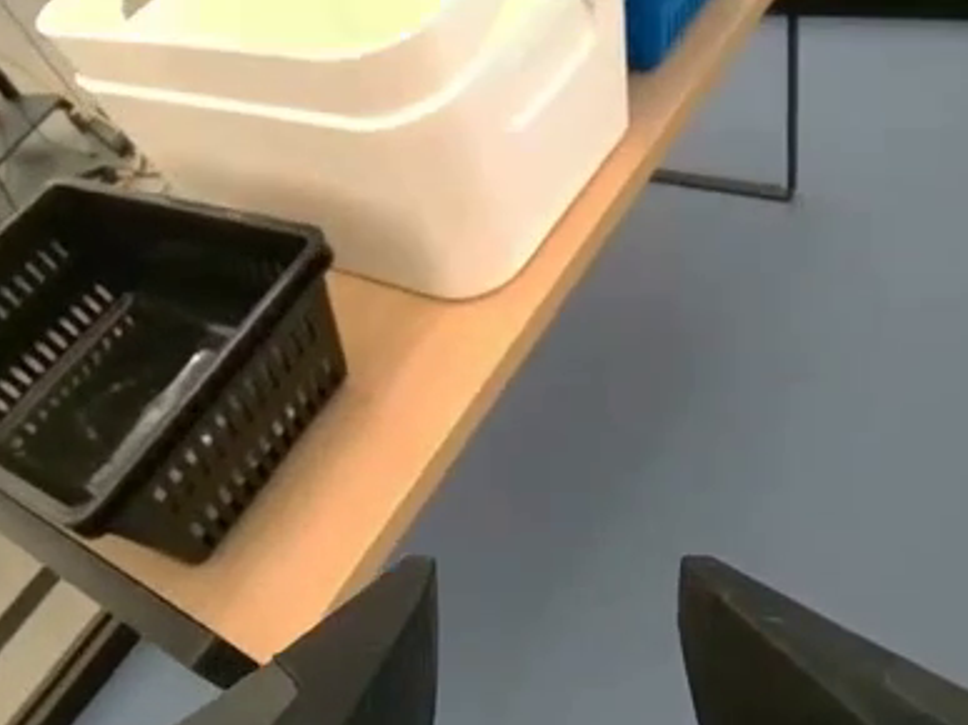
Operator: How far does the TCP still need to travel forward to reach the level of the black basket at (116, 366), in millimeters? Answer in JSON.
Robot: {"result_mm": 236}
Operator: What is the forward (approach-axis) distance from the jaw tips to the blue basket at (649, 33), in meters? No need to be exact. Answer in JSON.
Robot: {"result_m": 0.28}
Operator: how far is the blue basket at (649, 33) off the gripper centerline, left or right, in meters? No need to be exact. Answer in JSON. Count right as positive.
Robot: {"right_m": 0.06}
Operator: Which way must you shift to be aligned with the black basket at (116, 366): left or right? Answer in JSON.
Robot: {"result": "left"}
